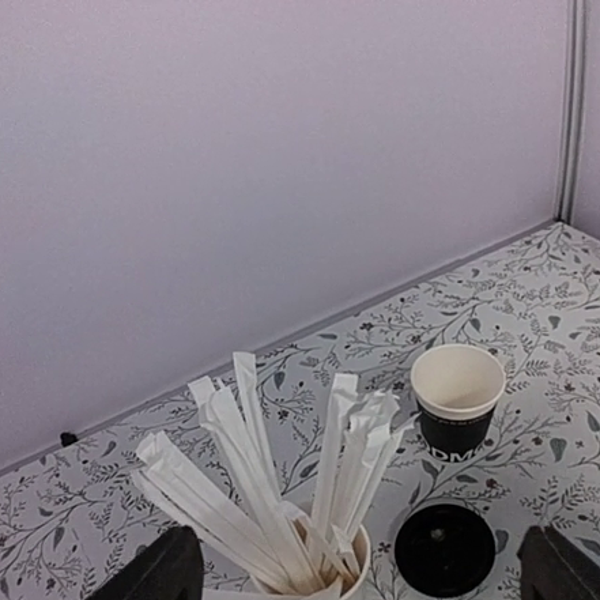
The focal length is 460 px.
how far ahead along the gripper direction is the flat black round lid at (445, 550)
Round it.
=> approx. 0.19m
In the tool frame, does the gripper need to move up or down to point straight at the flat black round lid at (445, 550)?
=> down
